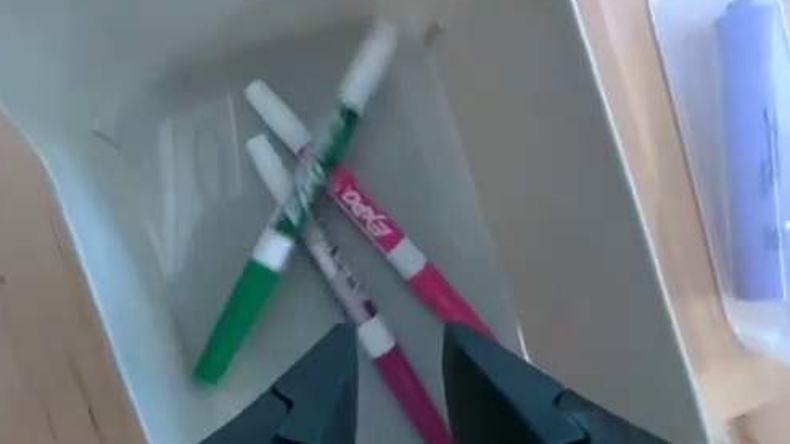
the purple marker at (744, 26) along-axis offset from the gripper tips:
4.8 inches.
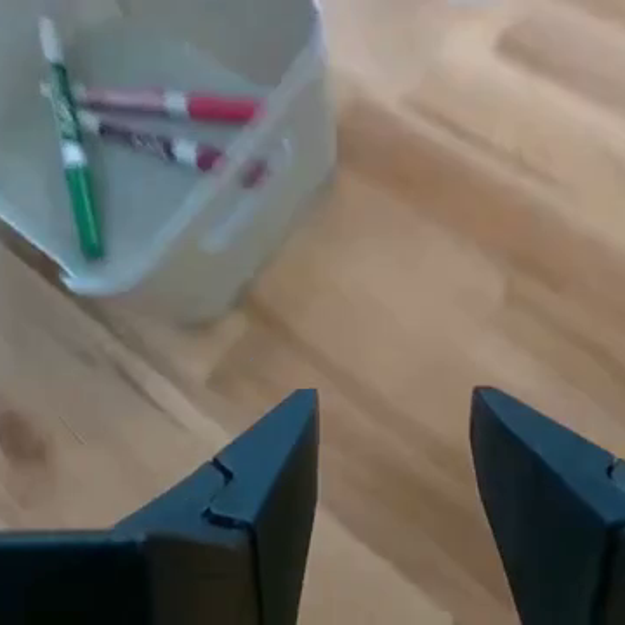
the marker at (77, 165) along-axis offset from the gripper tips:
7.6 inches.
